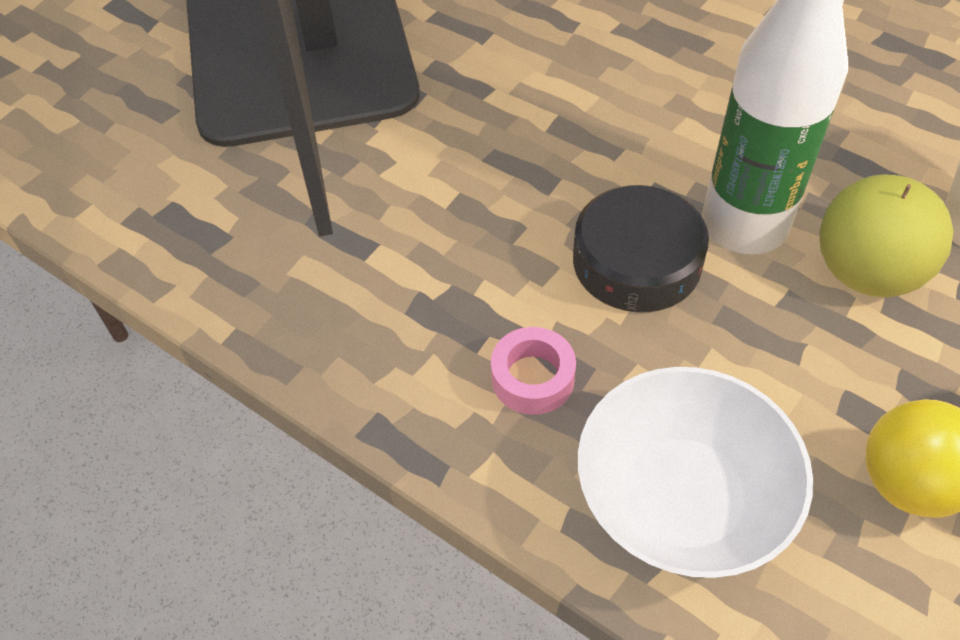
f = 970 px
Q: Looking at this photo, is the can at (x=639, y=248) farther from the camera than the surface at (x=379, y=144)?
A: No.
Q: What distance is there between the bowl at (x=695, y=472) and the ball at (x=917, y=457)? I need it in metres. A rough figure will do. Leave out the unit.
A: 0.12
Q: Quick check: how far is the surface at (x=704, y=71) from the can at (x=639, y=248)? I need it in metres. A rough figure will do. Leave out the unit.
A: 0.22
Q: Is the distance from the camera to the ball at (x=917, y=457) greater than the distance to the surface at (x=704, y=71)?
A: No.
